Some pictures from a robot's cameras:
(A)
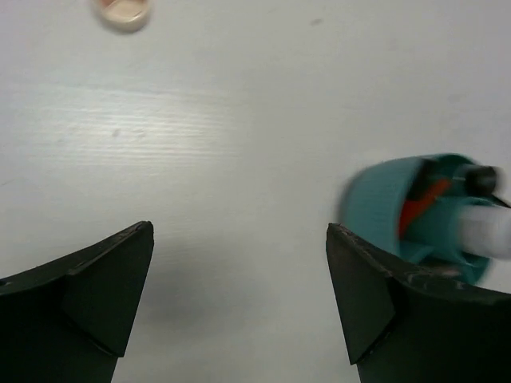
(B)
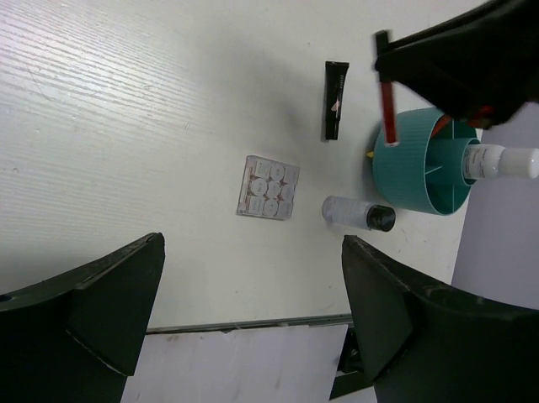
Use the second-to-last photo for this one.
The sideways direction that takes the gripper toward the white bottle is right.
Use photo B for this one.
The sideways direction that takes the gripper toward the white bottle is right.
